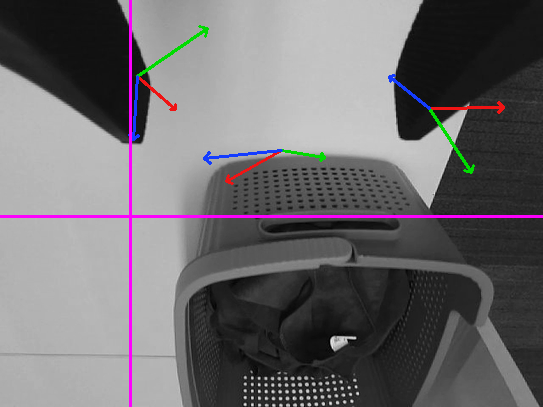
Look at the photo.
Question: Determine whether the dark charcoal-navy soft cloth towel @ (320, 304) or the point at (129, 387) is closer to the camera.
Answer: That would be the dark charcoal-navy soft cloth towel @ (320, 304).

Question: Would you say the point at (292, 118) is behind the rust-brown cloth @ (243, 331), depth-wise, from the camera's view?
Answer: no

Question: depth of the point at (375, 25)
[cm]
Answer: The camera is 39.6 cm from the point at (375, 25).

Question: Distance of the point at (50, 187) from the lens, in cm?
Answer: I'd say 48.2 cm.

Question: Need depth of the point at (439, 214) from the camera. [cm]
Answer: Its depth is about 138.4 cm.

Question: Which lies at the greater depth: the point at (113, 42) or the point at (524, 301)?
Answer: The point at (524, 301), I'd say.

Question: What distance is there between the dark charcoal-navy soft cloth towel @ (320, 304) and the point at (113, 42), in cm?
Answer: ~46.0 cm

